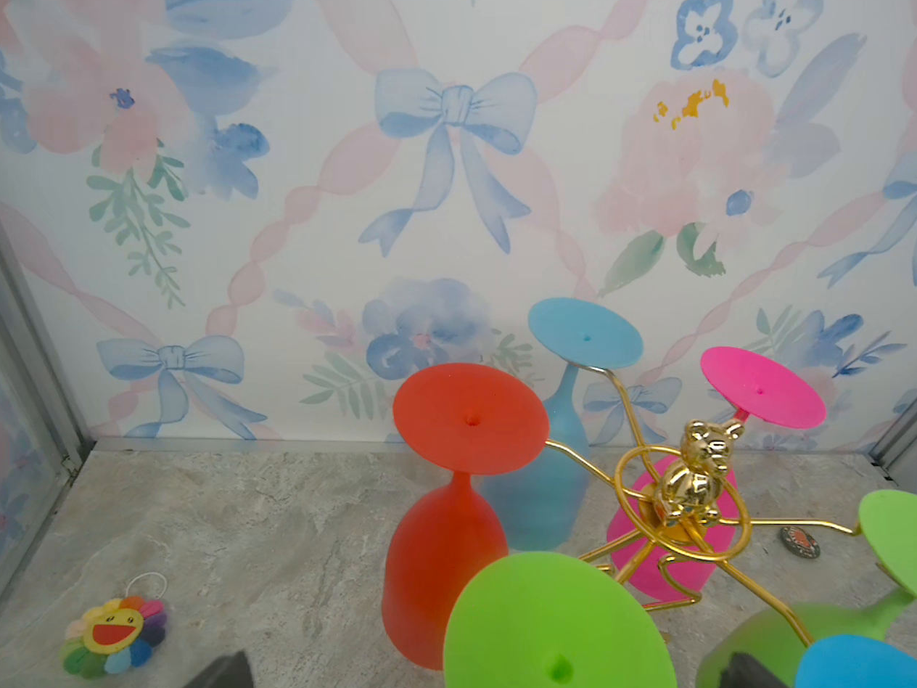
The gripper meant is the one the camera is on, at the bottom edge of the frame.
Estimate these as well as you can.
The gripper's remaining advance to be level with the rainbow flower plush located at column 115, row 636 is 22 cm.
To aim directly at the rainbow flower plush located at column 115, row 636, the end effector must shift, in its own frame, down.
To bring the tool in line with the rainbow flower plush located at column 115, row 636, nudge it left.
